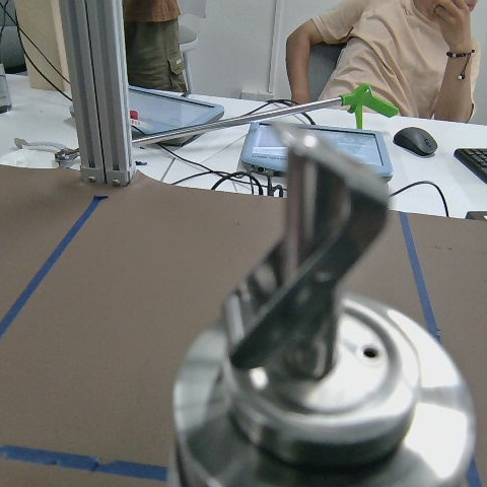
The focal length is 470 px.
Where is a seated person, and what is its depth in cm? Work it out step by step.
Location: (389, 46)
Edge pixels: (286, 61), (478, 61)
Size in pixels = 478 - 286 = 192 px
True size: about 62.0 cm
Depth = focal length * true size / size in pixels = 470 * 62.0 / 192 = 151.8 cm
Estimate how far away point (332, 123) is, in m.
1.122
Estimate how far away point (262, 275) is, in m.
0.164
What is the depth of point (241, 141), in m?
1.046
